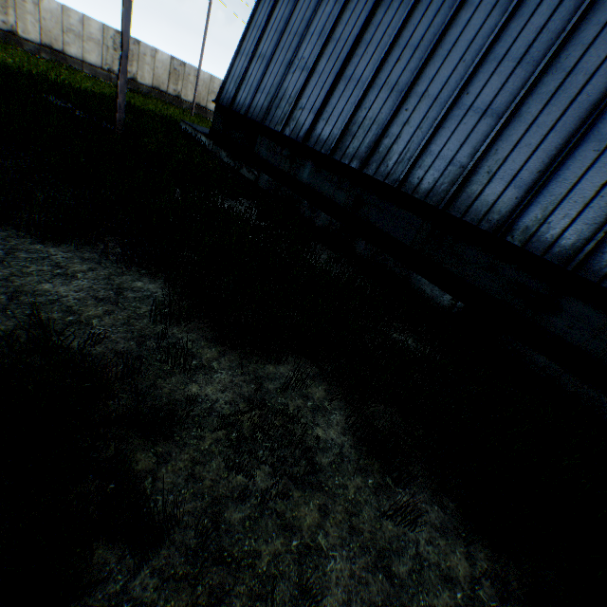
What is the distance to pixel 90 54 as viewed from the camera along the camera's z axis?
2317 cm

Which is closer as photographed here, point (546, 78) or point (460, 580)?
point (460, 580)

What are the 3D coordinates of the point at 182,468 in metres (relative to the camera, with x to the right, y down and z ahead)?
(-0.99, 1.34, 2.48)

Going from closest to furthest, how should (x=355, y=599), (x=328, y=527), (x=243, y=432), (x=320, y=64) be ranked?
1. (x=355, y=599)
2. (x=328, y=527)
3. (x=243, y=432)
4. (x=320, y=64)

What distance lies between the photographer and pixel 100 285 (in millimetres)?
3979

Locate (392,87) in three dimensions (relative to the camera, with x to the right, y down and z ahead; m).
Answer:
(2.55, -6.21, 8.73)

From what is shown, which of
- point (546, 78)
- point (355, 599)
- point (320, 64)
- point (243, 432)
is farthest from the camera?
point (320, 64)

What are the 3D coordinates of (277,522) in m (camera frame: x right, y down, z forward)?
(-0.21, 1.73, 2.40)

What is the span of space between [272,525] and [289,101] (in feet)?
42.7

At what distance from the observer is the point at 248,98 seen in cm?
1315

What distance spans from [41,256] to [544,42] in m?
10.3

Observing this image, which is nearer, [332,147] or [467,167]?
[467,167]

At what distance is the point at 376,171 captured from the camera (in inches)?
344

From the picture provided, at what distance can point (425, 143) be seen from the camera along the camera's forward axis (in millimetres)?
7836

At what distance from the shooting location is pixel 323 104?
1025 centimetres

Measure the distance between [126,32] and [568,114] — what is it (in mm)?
11390

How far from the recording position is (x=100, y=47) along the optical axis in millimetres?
23266

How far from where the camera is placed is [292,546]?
7.53ft

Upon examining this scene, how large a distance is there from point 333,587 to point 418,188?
319 inches

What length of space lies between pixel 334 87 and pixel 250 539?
39.3 ft

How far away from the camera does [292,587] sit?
2.09 metres

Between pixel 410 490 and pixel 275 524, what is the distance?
1487mm

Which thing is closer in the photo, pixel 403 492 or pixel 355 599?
pixel 355 599
